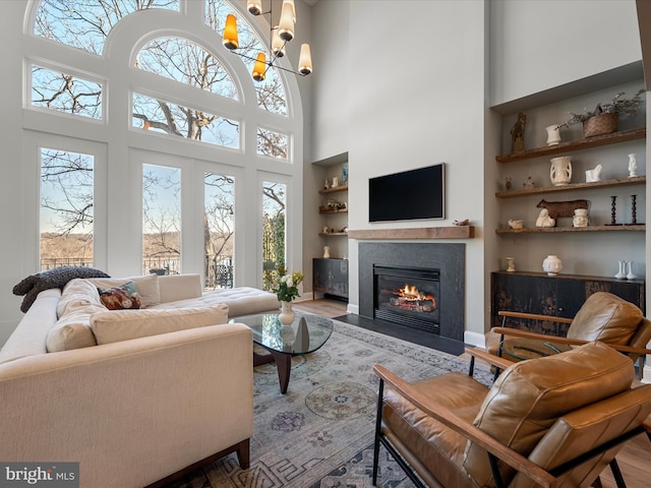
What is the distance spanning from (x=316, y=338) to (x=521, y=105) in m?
3.49

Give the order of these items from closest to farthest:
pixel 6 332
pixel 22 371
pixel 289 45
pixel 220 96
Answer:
pixel 22 371 < pixel 6 332 < pixel 220 96 < pixel 289 45

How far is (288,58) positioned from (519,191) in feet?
15.6

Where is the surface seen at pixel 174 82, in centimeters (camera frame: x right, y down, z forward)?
(-226, -242, 448)

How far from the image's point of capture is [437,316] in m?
3.80

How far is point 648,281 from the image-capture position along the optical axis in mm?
2432

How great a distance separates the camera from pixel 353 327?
4.02m

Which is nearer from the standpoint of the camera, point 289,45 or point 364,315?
point 364,315

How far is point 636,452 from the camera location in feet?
5.52

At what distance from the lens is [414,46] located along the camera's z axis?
404cm

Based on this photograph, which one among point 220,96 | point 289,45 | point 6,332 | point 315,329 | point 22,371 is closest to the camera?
point 22,371

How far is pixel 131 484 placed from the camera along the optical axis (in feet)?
3.99

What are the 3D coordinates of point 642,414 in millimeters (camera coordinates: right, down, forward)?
(954, 513, 899)

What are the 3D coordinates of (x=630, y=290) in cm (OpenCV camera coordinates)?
(270, 41, 265)

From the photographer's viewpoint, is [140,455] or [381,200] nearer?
[140,455]

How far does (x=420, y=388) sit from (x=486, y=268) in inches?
94.6

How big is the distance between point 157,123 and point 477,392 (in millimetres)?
4996

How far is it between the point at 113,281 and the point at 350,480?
309cm

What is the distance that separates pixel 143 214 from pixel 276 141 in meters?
2.73

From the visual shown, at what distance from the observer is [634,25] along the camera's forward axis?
261 centimetres

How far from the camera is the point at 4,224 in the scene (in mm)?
3293

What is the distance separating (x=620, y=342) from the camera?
1748 millimetres

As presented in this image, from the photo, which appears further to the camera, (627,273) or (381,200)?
(381,200)
